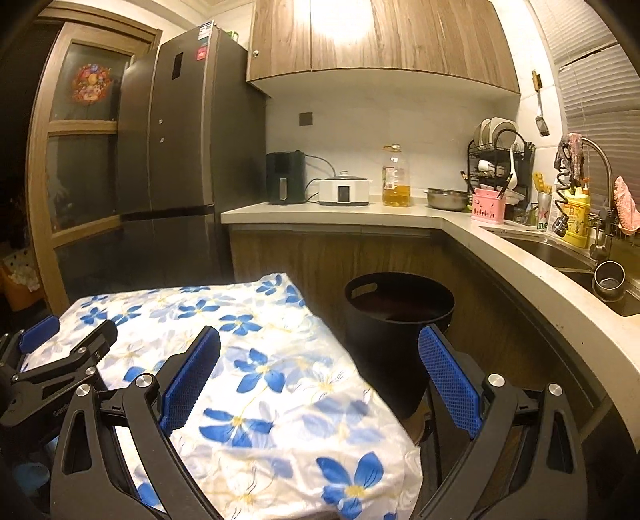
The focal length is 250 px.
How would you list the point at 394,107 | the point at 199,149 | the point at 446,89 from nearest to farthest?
the point at 199,149 → the point at 446,89 → the point at 394,107

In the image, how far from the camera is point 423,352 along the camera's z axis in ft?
0.358

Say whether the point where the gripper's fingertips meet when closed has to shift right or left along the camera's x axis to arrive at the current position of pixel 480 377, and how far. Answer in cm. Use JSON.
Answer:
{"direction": "right", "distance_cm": 6.0}

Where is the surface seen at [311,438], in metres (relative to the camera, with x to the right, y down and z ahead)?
(-0.009, 0.218, 0.249)

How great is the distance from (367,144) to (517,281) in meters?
1.287

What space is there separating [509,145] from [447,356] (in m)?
1.388

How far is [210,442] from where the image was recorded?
231 millimetres

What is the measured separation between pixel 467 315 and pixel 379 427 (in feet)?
1.759

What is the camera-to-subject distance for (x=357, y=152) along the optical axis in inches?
55.68

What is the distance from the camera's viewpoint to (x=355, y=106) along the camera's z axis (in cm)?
132.3

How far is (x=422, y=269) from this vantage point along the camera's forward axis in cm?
100.4

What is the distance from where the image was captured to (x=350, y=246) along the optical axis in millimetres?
1039

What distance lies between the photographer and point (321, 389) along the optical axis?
33.0 cm

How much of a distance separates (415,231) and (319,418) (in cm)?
86.0

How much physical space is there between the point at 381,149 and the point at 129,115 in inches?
60.34

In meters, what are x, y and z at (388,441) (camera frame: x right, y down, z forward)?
(0.087, 0.222, 0.238)

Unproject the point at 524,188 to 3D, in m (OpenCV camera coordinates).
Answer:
(1.077, -0.383, 0.913)

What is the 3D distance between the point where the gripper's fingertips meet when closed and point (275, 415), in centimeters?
23.6

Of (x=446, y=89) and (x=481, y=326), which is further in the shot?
(x=446, y=89)

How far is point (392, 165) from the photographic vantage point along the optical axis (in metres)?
1.209

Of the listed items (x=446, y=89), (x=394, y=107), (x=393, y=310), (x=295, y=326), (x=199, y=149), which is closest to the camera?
(x=295, y=326)

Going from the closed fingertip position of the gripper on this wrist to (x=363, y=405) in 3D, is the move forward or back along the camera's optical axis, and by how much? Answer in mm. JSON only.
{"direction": "forward", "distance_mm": 156}

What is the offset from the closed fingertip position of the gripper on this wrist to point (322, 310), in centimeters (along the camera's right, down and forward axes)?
(1.9, 19.5, 103.3)

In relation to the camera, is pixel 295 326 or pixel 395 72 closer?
pixel 295 326

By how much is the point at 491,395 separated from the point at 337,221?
0.968 meters

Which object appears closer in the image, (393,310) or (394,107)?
(393,310)

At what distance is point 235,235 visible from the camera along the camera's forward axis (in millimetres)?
1133
